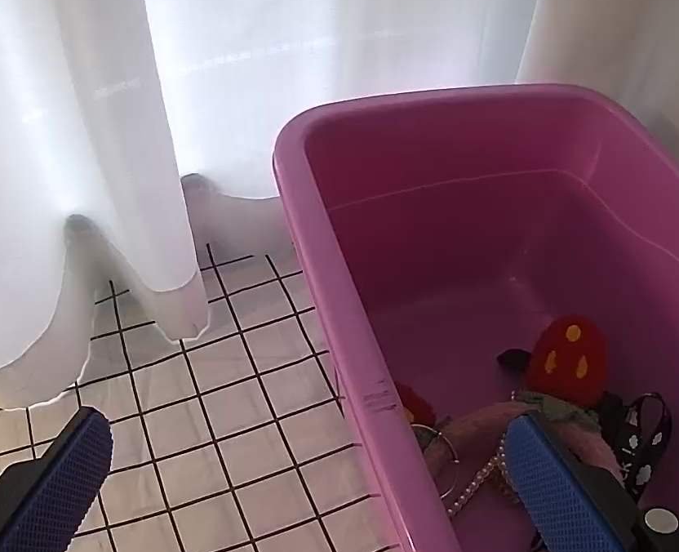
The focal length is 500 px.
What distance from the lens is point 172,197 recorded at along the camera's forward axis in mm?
283

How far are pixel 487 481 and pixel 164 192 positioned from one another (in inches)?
11.23

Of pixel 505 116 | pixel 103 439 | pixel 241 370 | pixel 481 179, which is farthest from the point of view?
pixel 241 370

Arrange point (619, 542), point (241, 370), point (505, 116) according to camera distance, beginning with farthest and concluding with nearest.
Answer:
point (241, 370)
point (505, 116)
point (619, 542)

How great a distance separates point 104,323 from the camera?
1.281ft

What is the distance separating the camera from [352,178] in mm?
300

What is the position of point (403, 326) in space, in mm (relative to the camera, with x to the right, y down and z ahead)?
(52, 41, 404)

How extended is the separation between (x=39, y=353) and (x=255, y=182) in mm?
207

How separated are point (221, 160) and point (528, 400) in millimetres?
273

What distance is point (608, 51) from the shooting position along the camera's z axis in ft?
0.951

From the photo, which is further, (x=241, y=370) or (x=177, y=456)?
(x=241, y=370)

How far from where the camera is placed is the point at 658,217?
0.289 m

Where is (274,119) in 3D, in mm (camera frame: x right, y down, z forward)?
(-45, -109, 337)

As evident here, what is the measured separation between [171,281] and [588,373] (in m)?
0.282

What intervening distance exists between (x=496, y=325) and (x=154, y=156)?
0.301 metres

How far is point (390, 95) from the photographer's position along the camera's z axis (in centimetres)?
28.3

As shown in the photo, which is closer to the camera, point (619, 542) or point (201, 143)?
point (619, 542)

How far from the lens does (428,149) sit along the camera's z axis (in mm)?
307

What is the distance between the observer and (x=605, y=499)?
75 mm

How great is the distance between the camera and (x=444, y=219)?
1.168 ft

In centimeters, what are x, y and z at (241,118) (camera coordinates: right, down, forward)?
(-6.7, -10.9, 33.0)

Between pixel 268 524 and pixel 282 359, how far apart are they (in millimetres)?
129

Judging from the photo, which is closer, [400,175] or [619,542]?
[619,542]
